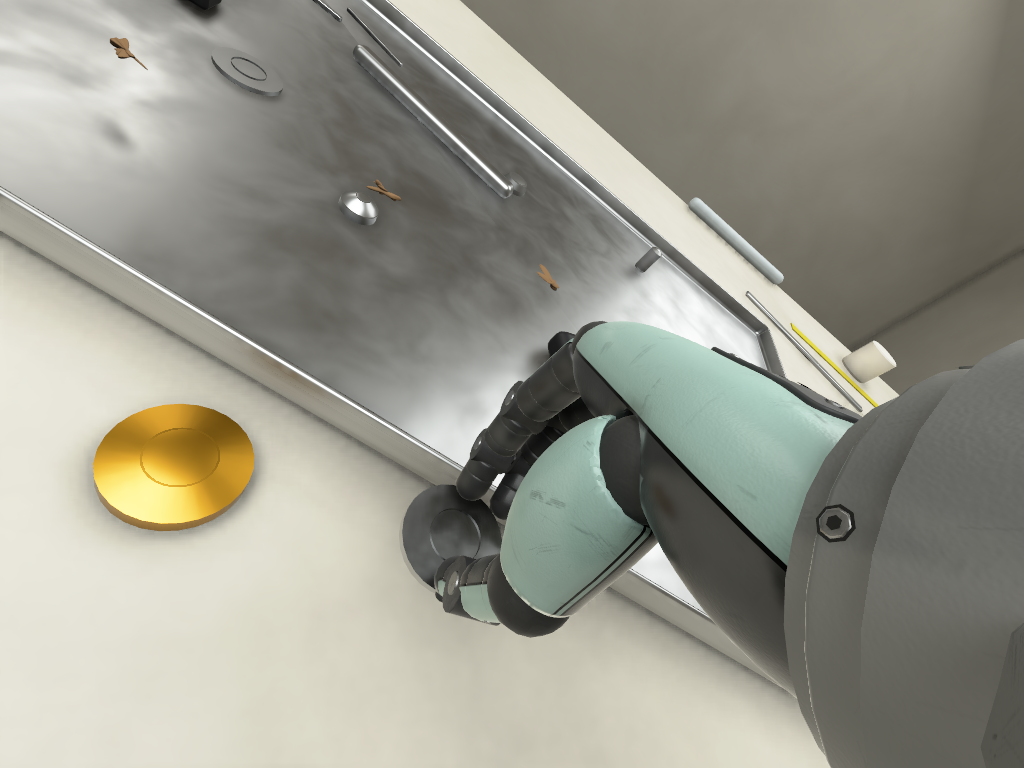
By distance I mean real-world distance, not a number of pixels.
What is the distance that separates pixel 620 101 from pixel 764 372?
88.51 inches

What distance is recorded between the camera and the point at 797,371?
851 millimetres

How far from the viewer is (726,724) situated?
29.8 centimetres

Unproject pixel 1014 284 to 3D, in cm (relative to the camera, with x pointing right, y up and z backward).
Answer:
(210.7, 41.7, -191.9)

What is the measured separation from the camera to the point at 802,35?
5.542 feet

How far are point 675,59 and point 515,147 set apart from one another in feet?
5.381

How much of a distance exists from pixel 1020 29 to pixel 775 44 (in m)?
0.764

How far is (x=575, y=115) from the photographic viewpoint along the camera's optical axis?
0.968 meters

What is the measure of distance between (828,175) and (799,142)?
0.200 meters

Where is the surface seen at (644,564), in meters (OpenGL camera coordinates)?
(0.095, -0.129, -0.328)

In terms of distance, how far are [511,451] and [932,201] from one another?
2.617m

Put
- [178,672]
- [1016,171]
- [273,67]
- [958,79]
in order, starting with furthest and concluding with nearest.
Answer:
[1016,171] → [958,79] → [273,67] → [178,672]

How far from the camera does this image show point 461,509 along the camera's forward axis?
19.0 cm

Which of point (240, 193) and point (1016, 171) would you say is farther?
point (1016, 171)

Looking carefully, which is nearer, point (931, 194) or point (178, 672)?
point (178, 672)

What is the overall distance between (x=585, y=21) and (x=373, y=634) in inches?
88.16

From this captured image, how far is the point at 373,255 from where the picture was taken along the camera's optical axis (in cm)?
34.6

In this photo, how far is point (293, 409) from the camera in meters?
0.248

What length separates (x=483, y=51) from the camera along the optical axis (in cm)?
84.1

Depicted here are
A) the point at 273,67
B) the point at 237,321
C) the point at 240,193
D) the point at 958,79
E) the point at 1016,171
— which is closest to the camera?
the point at 237,321

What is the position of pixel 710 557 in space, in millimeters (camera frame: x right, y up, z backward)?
(28, -24, -64)

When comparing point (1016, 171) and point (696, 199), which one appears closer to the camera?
point (696, 199)

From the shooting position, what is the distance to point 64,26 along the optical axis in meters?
0.298
